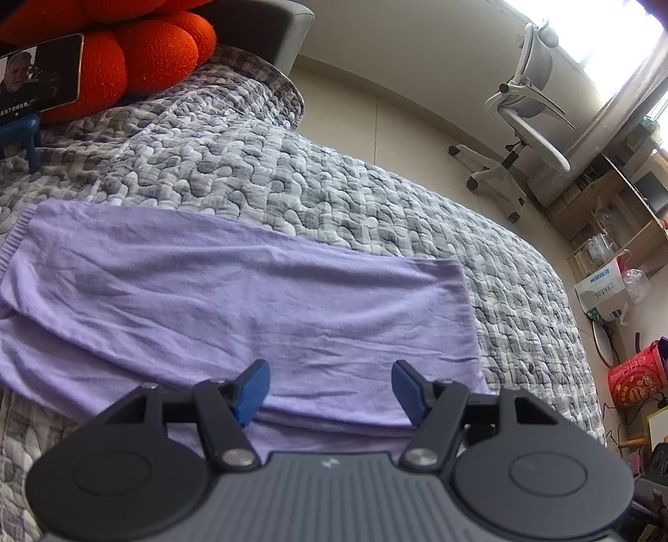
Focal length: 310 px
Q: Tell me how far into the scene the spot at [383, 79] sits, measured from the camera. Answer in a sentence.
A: The camera is separated from the spot at [383, 79] by 1.608 m.
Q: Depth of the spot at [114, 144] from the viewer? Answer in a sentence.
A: The z-distance from the camera to the spot at [114, 144] is 0.224 m.
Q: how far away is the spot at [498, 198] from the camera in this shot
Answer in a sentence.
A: The picture puts the spot at [498, 198] at a depth of 1.531 m.
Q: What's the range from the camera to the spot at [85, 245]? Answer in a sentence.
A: Measured from the camera, the spot at [85, 245] is 0.147 m away.
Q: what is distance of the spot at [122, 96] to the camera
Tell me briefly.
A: The camera depth at the spot at [122, 96] is 0.255 m.
